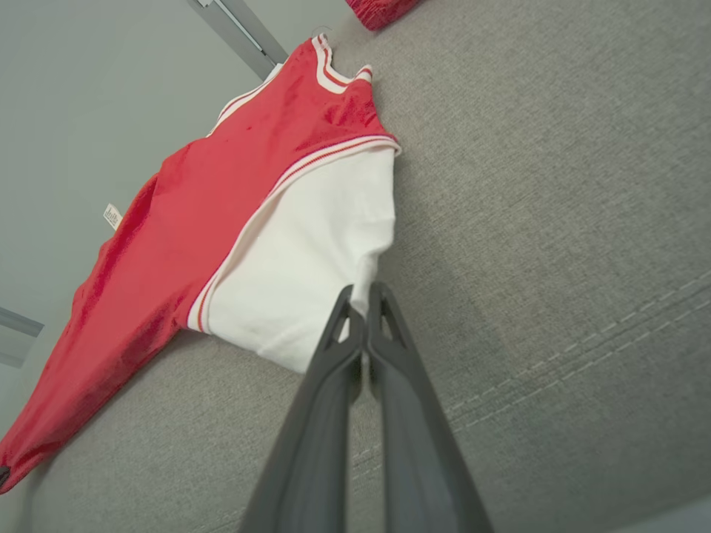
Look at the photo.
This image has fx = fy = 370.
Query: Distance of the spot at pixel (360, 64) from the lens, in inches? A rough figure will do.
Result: 10 inches
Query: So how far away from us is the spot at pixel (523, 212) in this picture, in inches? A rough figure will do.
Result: 5 inches
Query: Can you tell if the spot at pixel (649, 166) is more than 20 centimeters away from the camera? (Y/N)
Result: N
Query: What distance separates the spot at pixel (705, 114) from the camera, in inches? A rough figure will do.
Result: 4 inches
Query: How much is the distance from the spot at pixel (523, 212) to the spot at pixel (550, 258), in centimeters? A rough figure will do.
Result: 2 centimeters
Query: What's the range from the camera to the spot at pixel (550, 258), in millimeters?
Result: 126 millimeters
